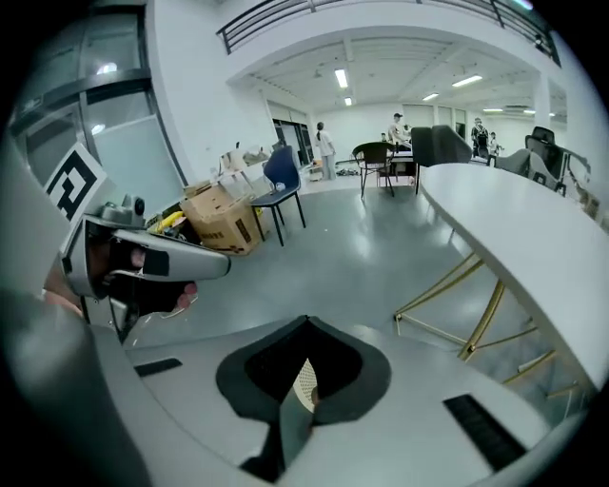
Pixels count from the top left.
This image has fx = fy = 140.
point x=317, y=250 or point x=270, y=123 nearer to camera -> Point x=317, y=250 sits closer.
Point to the blue chair. -> x=283, y=186
